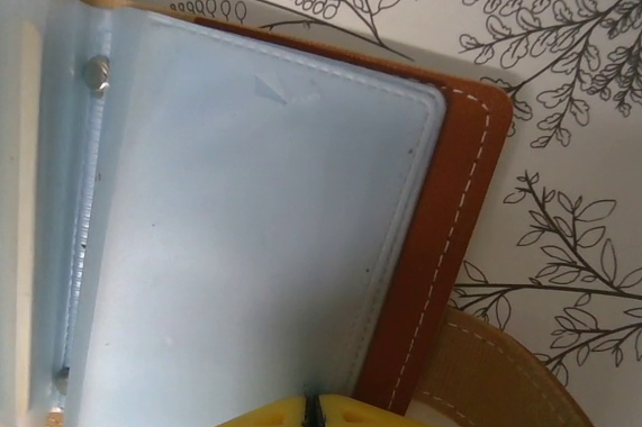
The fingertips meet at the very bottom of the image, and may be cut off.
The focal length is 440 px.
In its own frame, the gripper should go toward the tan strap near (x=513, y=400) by 37 mm to the right and 11 mm up.
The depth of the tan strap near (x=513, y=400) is 82 mm.
